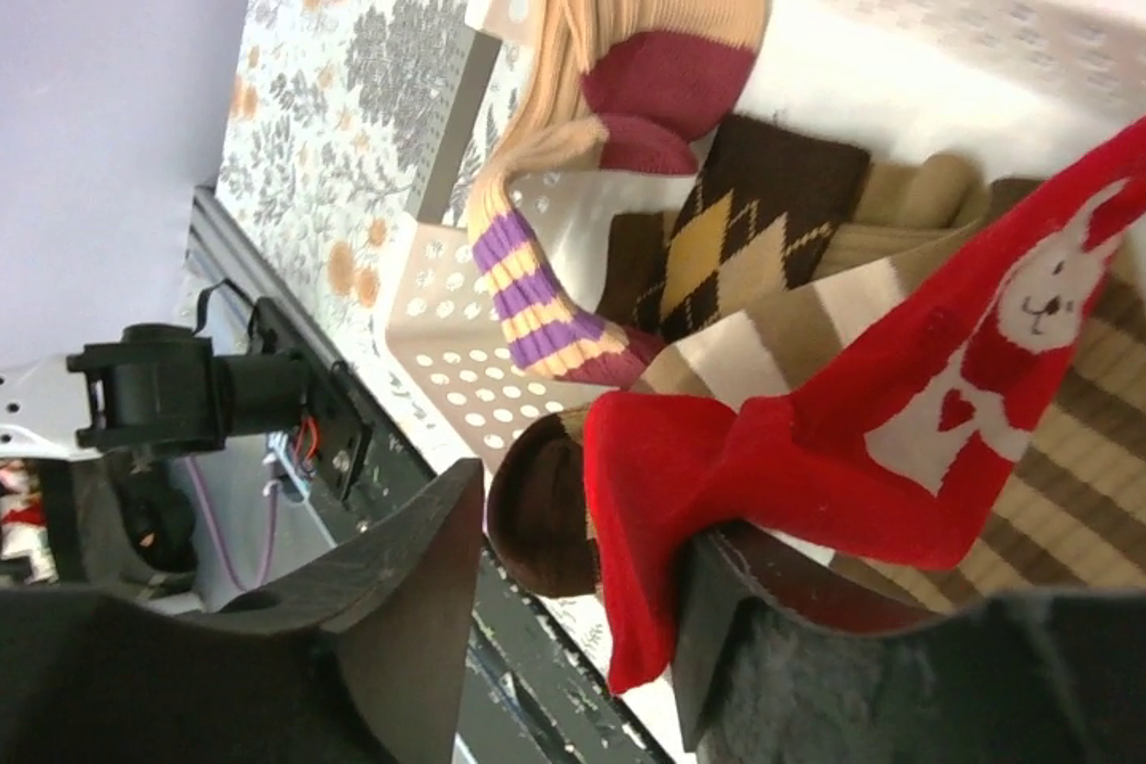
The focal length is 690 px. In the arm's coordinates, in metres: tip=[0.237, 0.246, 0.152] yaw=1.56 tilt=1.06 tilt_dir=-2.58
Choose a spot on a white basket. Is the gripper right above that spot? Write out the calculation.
White basket: pixel (1003, 80)
Going straight down, the gripper lands at: (845, 424)
Offset right in the image: about 0.050 m
Offset up in the image: about 0.109 m
Image right, in the arm's axes = (cos(yaw), sin(yaw)) = (cos(1.56), sin(1.56)) = (0.011, 1.000)
Image up, in the arm's axes = (-sin(yaw), cos(yaw)) = (-1.000, 0.011)
Move = offset right * image right + offset up * image up = 0.050 * (0.011, 1.000) + 0.109 * (-1.000, 0.011) = (-0.108, 0.051) m
Target = tip + move = (0.237, 0.246) + (-0.108, 0.051) = (0.129, 0.297) m
Distance to move = sqrt((-0.108)^2 + 0.051^2) = 0.119 m
Lined up (within 0.02 m)? 0.119 >= 0.02, so no
